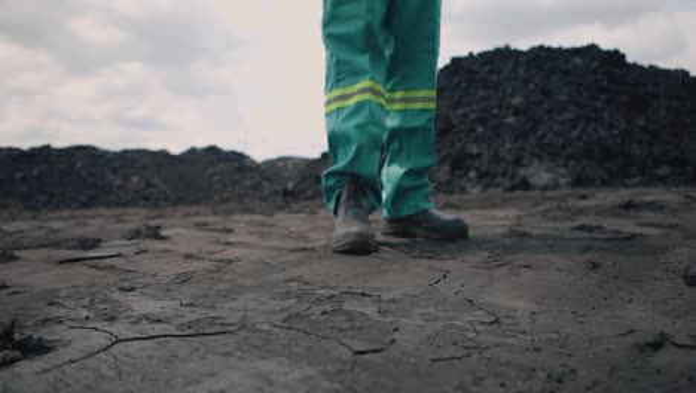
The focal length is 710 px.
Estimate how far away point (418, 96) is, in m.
2.13
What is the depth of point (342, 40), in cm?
193.7
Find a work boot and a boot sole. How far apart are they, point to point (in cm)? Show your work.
Work boot: pixel (427, 227), depth ≈ 213.2 cm
Boot sole: pixel (420, 232), depth ≈ 215.3 cm
Difference across the image ≈ 2.8 cm
Depth difference = 215.3 - 213.2 = 2.1 cm
Total distance = √(difference across the image² + depth difference²) = √(2.8² + 2.1²) = 3.5 cm
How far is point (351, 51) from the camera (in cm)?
193.4
